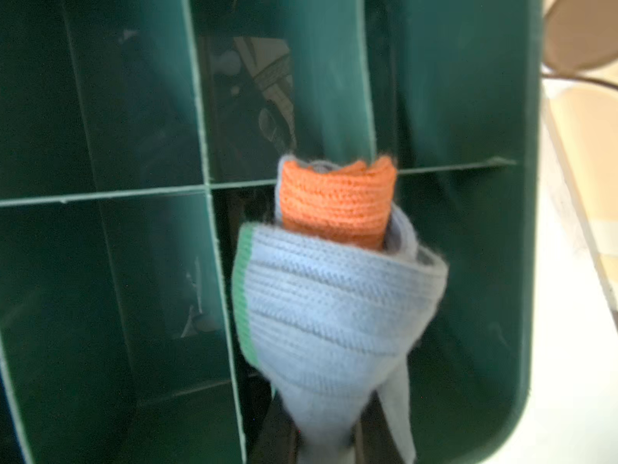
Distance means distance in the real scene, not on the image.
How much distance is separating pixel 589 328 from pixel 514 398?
0.791ft

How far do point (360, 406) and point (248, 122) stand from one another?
0.14m

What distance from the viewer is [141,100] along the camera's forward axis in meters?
0.14

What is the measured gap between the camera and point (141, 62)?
0.13 metres

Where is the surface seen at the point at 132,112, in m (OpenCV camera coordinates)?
(-0.089, -0.057, 0.135)

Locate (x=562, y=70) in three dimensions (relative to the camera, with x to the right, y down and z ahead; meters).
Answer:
(0.210, -0.125, 0.201)

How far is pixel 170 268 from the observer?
0.15m

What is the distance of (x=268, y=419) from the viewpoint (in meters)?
0.07

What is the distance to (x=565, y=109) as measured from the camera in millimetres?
215

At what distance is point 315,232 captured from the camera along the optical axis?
66 mm

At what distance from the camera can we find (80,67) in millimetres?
128

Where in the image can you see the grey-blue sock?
(324, 313)

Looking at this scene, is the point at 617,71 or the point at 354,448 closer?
the point at 354,448

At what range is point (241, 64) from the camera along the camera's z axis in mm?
144

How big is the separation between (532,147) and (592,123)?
20.4 centimetres

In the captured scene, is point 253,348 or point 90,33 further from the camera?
point 90,33

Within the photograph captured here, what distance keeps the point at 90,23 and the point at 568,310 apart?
0.41m

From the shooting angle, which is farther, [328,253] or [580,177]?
[580,177]
